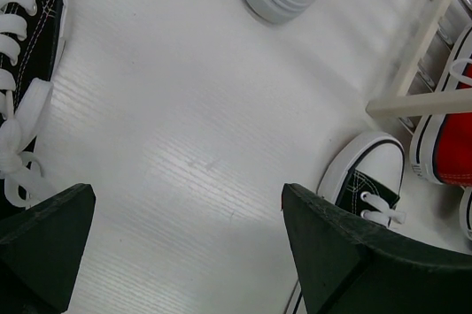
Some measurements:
If a reach ended at the red sneaker @ (444, 155) instead of the white rubber sole @ (351, 155), which way must the arm go to fix it, right or left?
[A] right
[B] left
Answer: B
The red sneaker @ (444, 155) should sit in the middle of the final image. Adding canvas is not allowed, only trimming: which side, left or right?
[A] right
[B] left
Answer: B
